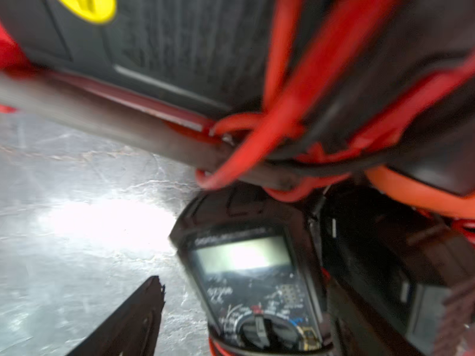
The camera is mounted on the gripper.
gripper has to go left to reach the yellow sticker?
yes

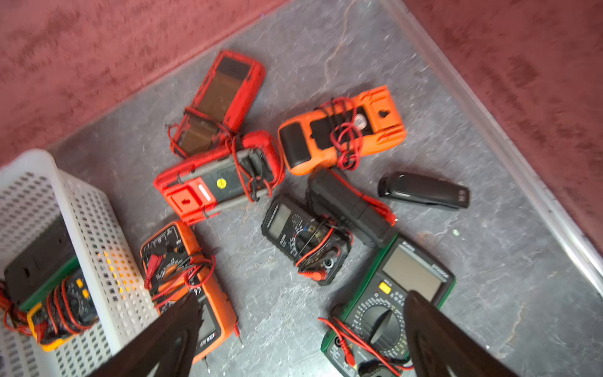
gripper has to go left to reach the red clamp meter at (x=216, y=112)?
yes

